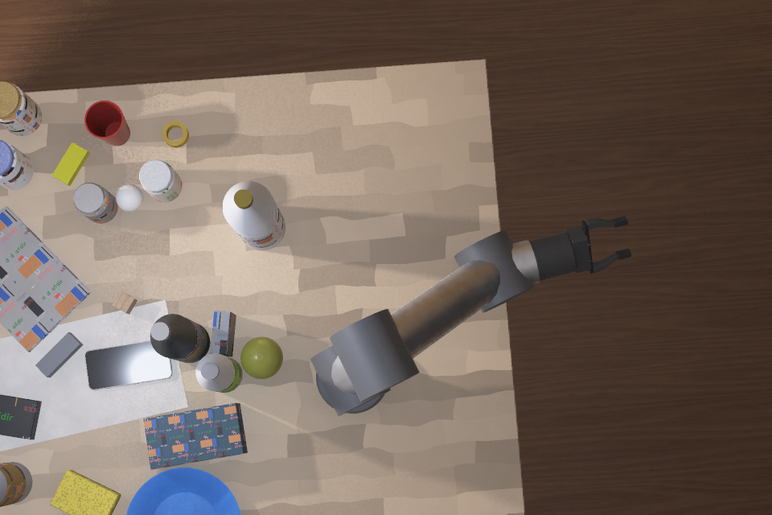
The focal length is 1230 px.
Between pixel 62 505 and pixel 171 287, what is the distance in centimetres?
44.0

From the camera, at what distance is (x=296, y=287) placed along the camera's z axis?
7.534 ft

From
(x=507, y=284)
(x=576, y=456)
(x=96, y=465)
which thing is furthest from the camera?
(x=576, y=456)

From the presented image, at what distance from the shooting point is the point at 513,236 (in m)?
3.077

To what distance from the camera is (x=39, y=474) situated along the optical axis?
2.253 meters

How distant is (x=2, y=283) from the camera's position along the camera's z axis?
2283 mm

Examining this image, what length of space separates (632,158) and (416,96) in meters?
0.947

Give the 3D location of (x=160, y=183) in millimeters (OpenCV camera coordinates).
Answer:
(-407, -133, 2214)

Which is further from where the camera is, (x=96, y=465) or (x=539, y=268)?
(x=96, y=465)

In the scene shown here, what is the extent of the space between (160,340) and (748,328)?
5.414ft

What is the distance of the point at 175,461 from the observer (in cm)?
219.0

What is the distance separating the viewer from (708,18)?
10.330 feet

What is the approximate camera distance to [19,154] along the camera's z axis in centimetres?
224.3

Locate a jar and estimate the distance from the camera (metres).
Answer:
(95, 203), 2.210 metres

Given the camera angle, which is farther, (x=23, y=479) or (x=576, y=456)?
(x=576, y=456)

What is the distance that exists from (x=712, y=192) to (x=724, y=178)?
4.9 centimetres

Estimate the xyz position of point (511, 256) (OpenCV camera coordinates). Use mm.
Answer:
(216, -2, 2107)

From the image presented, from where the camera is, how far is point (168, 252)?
2.306 metres
